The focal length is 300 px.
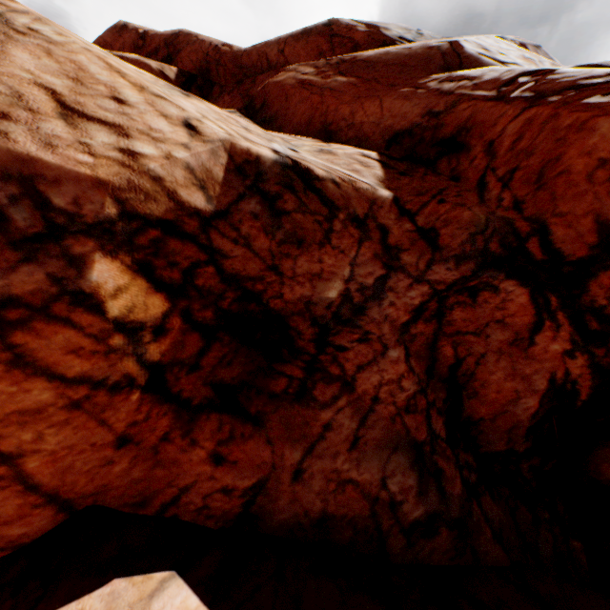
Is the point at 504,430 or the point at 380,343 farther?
the point at 504,430

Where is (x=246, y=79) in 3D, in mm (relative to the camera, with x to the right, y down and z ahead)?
(-2656, -10214, 13820)

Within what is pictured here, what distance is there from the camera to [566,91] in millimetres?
5590

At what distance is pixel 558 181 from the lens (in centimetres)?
510

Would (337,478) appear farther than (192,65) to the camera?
No

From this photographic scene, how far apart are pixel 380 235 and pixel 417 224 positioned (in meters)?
0.90

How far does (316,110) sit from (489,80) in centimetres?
463

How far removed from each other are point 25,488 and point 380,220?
5.93m

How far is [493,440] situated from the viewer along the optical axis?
5.51m

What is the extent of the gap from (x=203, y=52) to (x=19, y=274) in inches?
643

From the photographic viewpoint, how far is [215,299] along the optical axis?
423cm

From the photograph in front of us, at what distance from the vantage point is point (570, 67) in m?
8.20

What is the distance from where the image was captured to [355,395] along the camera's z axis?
461 cm

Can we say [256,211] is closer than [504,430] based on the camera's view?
Yes

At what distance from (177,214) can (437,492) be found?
536 centimetres

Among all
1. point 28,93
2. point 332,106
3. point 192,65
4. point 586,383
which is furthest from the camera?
point 192,65

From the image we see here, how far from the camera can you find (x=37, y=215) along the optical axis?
2924mm

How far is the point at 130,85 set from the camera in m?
4.28

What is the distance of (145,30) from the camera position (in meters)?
15.5

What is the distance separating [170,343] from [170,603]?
8.46ft

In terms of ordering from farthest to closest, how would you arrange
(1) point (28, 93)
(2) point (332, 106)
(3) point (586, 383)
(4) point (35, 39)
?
(2) point (332, 106), (3) point (586, 383), (4) point (35, 39), (1) point (28, 93)

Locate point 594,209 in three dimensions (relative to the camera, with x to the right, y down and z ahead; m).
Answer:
(4.61, -1.53, 4.86)

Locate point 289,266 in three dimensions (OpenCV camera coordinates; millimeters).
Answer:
(-242, -593, 4688)
